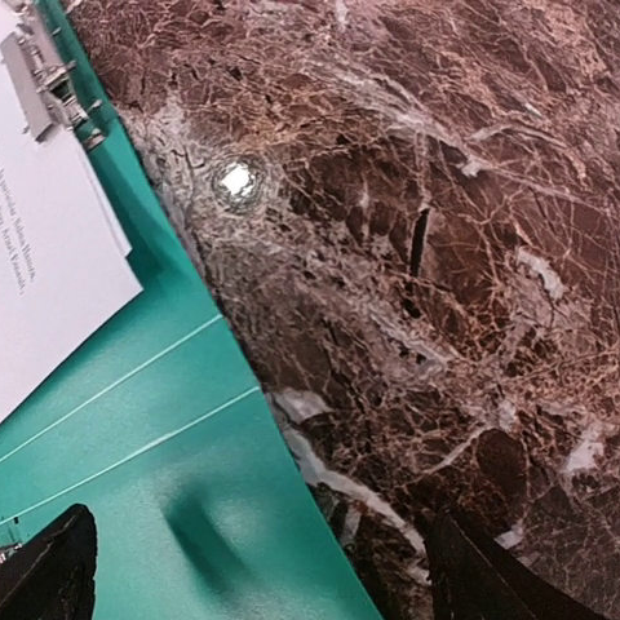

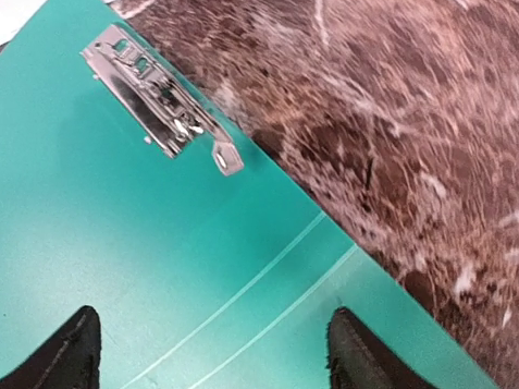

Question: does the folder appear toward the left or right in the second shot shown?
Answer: left

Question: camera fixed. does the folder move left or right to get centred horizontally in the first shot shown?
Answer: right

